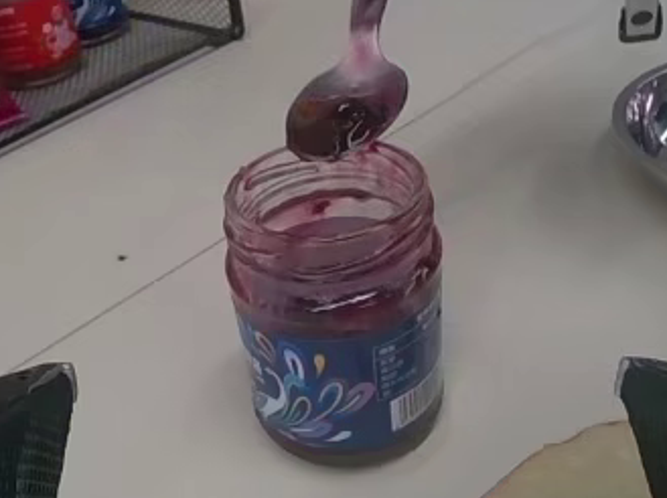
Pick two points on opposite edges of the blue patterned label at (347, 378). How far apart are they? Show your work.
Real span ≈ 5.2 cm
Opposite edges: (254, 389), (438, 368)
Span in pixels = √((438 - 254)² + (389 - 368)²) = 185 px
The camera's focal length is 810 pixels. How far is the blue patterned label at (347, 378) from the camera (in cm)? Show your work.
Depth = focal length × real span / span in pixels = 810 × 5.2 / 185 = 22.8 cm
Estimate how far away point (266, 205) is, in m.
0.216
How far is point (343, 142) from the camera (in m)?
0.214
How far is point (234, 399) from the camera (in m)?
0.271
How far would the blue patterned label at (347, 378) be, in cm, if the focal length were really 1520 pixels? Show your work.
Depth = focal length × real span / span in pixels = 1520 × 5.2 / 185 = 42.7 cm
